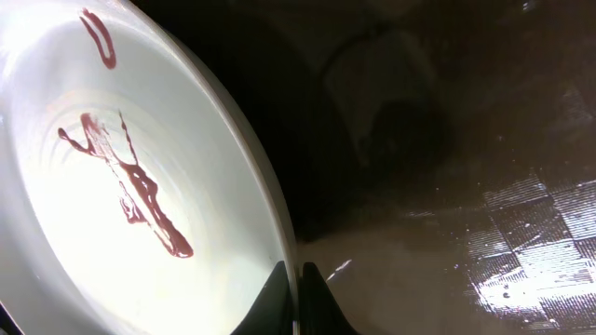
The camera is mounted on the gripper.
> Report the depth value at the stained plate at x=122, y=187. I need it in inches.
In camera coordinates, the stained plate at x=122, y=187 has a depth of 4.9 in.
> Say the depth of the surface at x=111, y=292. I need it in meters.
Seen from the camera, the surface at x=111, y=292 lies at a depth of 0.150 m.
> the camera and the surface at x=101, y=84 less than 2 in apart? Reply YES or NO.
NO
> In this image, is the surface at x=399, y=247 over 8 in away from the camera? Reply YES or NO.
NO
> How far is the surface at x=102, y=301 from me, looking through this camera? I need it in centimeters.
The surface at x=102, y=301 has a depth from the camera of 15.5 cm.
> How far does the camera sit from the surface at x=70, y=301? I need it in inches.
The surface at x=70, y=301 appears at a camera distance of 6.3 in.
